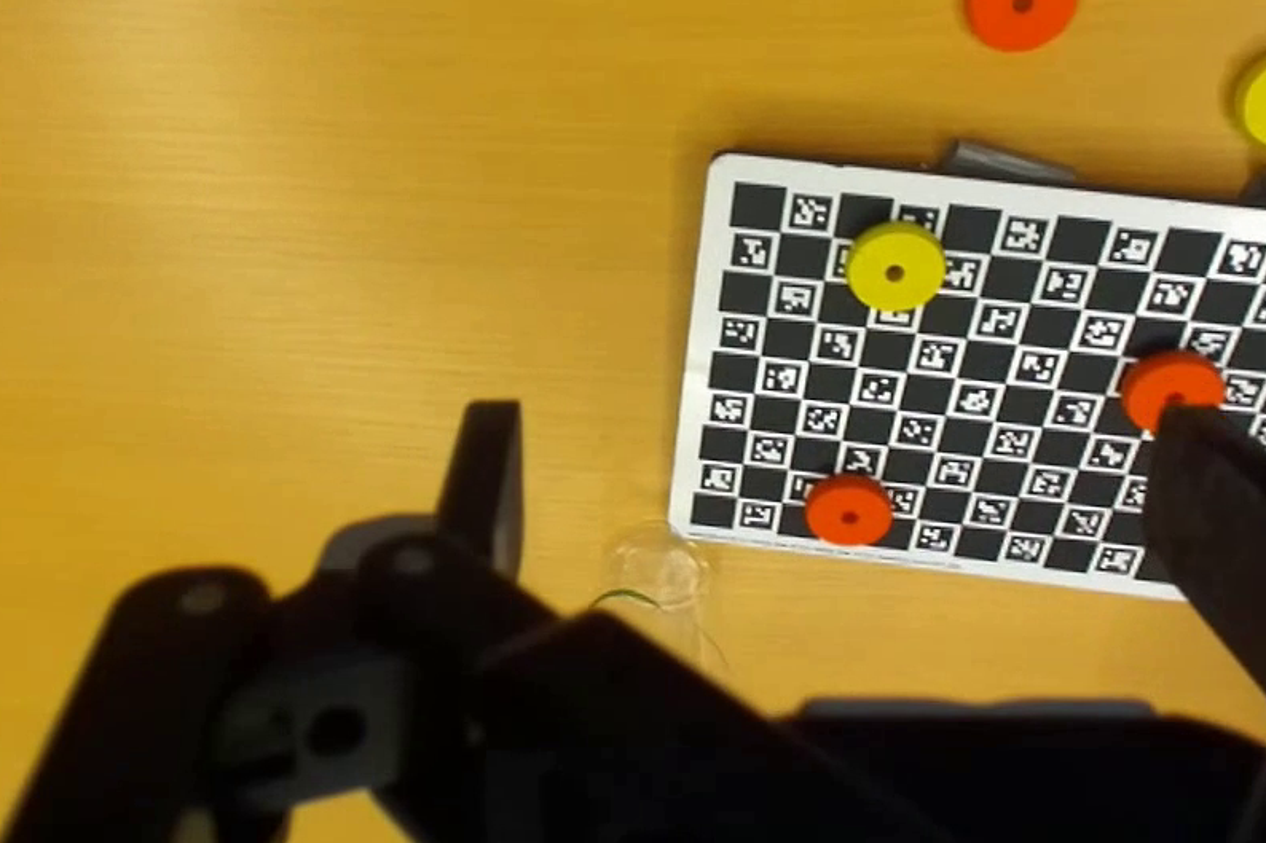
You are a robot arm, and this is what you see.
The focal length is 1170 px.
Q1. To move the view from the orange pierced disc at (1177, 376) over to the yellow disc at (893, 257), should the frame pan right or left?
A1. left

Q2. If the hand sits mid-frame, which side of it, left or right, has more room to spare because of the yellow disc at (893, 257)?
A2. left

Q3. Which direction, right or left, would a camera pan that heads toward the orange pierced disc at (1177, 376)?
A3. right

